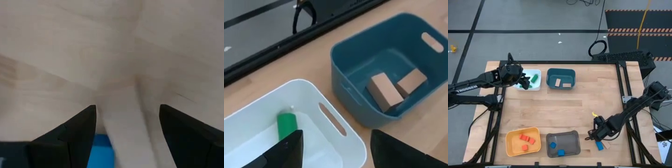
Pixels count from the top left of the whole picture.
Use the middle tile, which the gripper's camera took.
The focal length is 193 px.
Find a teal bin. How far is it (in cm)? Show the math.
Pixel: (447, 52)
Edge pixels: (341, 101), (436, 30)
Span in pixels = sqrt((436 - 341)^2 + (101 - 30)^2) = 119 px
True span ≈ 21.1 cm
Depth = focal length * true span / span in pixels = 193 * 21.1 / 119 = 34.2 cm
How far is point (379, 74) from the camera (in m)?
0.340
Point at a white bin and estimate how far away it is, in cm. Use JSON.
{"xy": [322, 141], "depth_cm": 30.5}
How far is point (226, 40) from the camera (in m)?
1.536
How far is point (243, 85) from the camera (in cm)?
33.9
